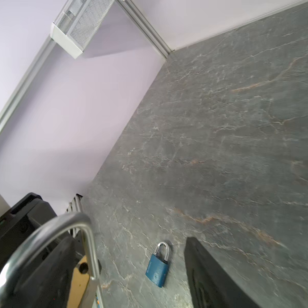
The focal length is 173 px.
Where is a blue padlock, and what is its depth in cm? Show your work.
Position in the image: (157, 266)
Endpoints: (149, 260), (169, 267)
Size in the image = √((169 - 149)² + (267 - 260)²) = 21 px
Physical size ≈ 3.7 cm
Depth = focal length × physical size / size in the image = 173 × 3.7 / 21 = 30.5 cm
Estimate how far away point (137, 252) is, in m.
0.367
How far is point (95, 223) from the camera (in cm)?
54.7
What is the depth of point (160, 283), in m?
0.286
